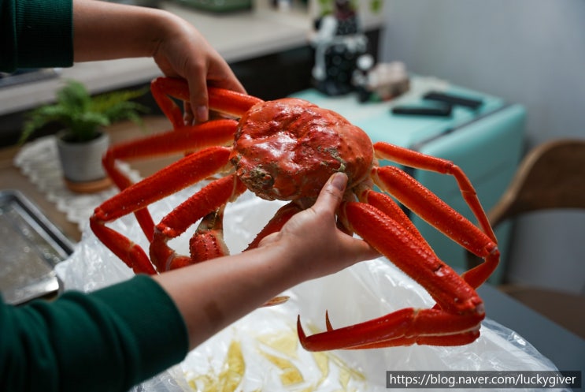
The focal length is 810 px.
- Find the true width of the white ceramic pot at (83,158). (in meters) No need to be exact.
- Roughly 0.08 m.
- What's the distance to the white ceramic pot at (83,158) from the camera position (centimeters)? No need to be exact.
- Close to 131 cm.
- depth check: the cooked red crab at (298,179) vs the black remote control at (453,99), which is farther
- the black remote control
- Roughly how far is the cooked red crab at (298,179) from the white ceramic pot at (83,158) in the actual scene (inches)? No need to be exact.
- Best guess: 24 in.
